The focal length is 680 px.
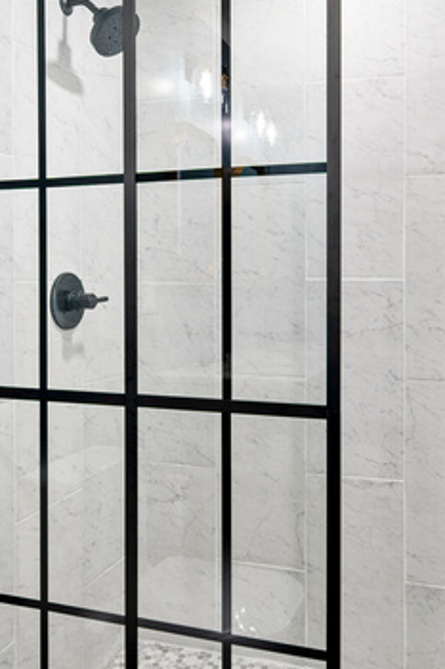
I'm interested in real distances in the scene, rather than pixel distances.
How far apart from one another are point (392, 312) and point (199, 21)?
1066 mm

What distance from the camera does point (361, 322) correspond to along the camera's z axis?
2.09 m

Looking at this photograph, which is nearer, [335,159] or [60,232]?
[335,159]

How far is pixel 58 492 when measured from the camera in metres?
1.53

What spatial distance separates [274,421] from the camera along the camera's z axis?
1.30 m

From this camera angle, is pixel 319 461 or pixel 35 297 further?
pixel 35 297

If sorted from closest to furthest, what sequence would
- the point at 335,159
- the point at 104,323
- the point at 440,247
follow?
the point at 335,159 → the point at 104,323 → the point at 440,247

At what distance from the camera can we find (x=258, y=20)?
4.23ft

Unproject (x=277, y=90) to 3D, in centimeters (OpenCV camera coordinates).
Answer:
(11, -46, 129)

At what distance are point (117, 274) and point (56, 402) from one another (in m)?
0.31

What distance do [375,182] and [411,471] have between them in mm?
888

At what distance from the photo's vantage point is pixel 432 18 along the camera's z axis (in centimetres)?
197

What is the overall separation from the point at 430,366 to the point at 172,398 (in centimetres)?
97

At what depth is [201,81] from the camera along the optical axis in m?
1.33

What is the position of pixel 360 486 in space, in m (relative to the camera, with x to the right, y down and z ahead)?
(0.43, 0.47, 2.11)

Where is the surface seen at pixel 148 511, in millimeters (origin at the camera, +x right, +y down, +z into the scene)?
(-151, 364, 1428)

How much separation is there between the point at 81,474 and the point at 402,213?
3.95 feet

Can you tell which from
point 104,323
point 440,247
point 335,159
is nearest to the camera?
point 335,159

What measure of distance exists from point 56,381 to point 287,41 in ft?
2.77

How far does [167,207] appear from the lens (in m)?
1.37

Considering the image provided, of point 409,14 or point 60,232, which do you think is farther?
point 409,14

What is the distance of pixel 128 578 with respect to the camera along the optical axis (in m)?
1.44

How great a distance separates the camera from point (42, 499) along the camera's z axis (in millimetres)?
1532
